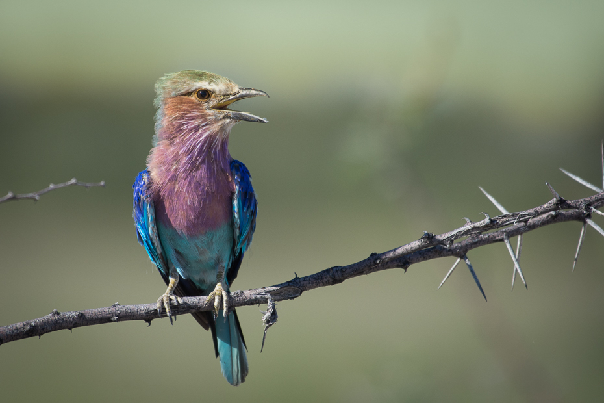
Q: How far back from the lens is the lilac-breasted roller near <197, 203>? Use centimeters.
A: 55
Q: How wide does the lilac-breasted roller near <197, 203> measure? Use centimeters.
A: 11
